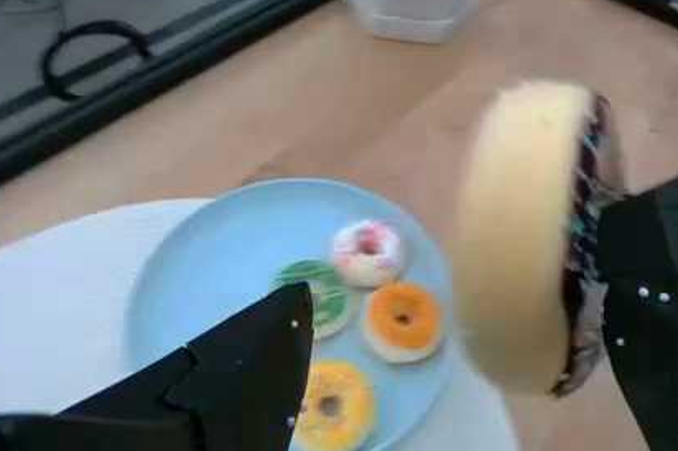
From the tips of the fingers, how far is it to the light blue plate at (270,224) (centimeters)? 26.6cm.
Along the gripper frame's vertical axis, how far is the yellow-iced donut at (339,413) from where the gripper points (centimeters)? 14.4cm down.
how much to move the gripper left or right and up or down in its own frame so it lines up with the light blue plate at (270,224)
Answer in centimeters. 10.0cm left; 8.2cm down.
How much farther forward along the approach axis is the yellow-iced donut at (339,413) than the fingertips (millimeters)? 126mm.
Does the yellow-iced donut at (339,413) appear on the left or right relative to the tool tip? Left.
